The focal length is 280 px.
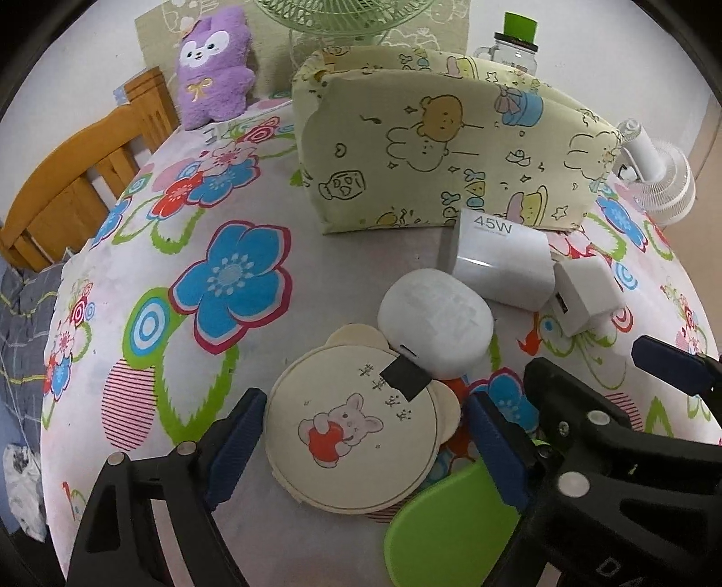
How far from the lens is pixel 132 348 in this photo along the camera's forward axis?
0.427 ft

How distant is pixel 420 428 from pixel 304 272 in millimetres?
101

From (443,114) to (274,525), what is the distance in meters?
0.19

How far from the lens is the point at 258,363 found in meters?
0.13

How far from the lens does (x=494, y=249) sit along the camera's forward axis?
0.411 ft

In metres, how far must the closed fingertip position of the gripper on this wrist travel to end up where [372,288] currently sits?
0.05

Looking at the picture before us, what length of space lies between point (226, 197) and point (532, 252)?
0.731 ft

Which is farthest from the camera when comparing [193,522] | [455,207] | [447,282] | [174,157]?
[174,157]

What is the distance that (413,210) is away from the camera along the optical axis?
0.15 m

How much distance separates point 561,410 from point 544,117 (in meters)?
0.13

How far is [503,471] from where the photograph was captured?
6.7cm

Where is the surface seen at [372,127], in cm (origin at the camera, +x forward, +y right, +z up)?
(9.9, 0.4, 8.1)

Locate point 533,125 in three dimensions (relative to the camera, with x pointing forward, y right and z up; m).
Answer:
(0.092, 0.082, 0.092)

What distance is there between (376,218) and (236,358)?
107mm

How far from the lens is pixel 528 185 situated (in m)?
0.13

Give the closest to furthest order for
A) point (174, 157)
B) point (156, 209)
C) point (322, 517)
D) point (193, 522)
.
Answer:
point (193, 522)
point (322, 517)
point (156, 209)
point (174, 157)

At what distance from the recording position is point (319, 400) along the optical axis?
0.358ft

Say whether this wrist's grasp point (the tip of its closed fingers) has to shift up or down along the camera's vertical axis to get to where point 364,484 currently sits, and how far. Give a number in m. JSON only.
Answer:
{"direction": "down", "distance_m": 0.030}

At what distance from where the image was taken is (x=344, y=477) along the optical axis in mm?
94

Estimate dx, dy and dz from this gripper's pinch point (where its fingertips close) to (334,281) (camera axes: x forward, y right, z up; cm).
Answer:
(1.7, -1.6, 5.3)

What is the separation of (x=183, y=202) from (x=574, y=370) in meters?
0.32

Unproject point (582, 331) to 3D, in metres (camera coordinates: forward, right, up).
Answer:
(0.124, 0.126, -0.009)

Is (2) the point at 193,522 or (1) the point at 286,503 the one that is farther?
(1) the point at 286,503

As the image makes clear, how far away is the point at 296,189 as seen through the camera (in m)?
0.19

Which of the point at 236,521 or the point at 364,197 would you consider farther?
the point at 364,197

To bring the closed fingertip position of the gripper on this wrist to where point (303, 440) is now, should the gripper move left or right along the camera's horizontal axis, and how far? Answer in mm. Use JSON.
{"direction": "left", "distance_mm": 24}

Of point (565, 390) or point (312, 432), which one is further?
point (312, 432)
